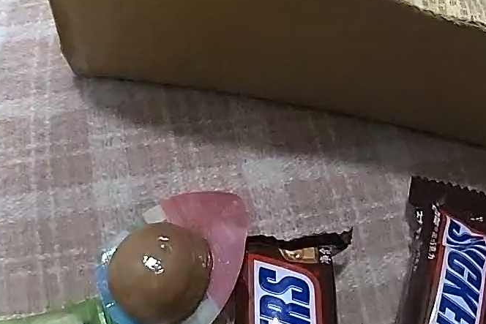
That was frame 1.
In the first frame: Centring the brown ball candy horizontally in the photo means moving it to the right.
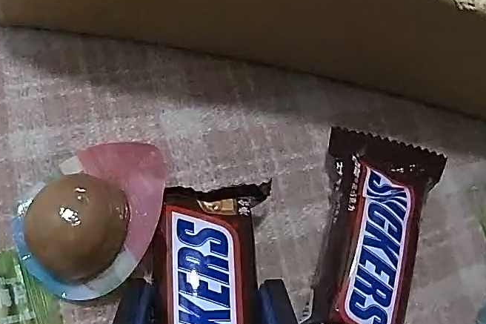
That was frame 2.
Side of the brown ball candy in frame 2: left.
